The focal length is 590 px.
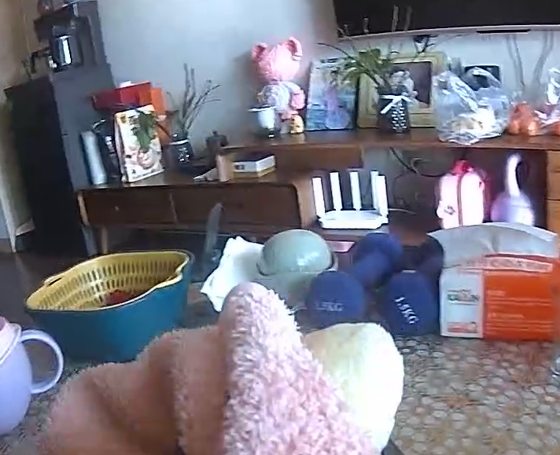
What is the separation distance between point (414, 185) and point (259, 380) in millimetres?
2039

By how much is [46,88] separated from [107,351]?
2295 millimetres

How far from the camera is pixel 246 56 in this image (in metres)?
2.360

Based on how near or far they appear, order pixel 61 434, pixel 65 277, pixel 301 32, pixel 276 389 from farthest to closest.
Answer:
pixel 301 32
pixel 65 277
pixel 61 434
pixel 276 389

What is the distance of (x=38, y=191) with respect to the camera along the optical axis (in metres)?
2.804

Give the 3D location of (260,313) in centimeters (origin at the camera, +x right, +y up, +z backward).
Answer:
(-0.4, -2.0, -13.5)

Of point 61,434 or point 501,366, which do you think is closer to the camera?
point 61,434

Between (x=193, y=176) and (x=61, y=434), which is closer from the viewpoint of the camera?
(x=61, y=434)

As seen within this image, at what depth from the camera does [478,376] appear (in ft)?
1.585

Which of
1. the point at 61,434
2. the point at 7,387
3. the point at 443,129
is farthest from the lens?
the point at 443,129

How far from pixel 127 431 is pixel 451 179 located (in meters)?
1.750

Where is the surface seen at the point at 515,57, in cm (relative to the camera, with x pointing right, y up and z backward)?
(77.7, 59.1, -180.3)

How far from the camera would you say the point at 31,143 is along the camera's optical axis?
2717 millimetres

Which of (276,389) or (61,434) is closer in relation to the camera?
(276,389)

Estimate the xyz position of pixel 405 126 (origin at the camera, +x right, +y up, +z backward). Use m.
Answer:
(0.421, 0.348, -1.946)

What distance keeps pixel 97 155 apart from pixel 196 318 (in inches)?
81.90

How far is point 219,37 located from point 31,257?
59.73 inches

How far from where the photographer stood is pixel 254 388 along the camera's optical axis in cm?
11.3

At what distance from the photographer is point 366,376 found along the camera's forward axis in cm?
12.4

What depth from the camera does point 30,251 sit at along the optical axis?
120.39 inches

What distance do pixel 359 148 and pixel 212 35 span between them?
93.4 centimetres

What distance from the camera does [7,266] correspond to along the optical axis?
284.0 centimetres

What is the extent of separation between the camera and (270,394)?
11.1 cm
